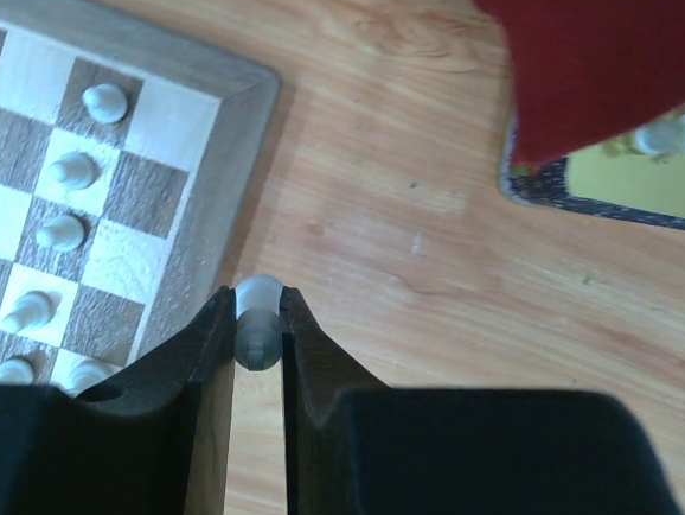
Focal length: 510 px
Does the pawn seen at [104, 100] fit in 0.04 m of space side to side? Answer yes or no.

Yes

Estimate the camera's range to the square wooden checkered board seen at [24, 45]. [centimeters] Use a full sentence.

Looking through the camera, the square wooden checkered board seen at [24, 45] is about 20.8 cm away.

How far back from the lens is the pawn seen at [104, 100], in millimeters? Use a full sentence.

From the lens, the pawn seen at [104, 100] is about 207 mm away.

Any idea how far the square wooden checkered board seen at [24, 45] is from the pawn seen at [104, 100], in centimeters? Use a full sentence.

The distance separating the square wooden checkered board seen at [24, 45] and the pawn seen at [104, 100] is roughly 4.1 cm.

